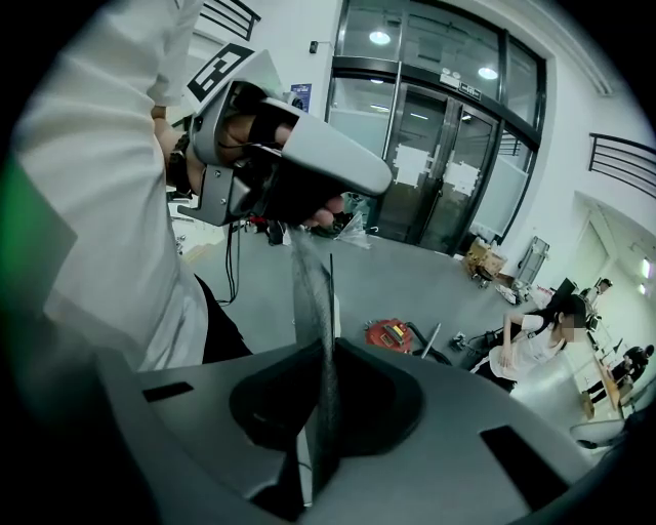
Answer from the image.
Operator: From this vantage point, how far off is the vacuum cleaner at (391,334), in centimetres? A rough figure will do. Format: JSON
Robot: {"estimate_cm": 71}
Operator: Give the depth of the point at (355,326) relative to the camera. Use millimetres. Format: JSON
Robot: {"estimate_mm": 1244}
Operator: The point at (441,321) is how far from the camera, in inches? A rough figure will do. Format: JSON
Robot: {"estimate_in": 52}
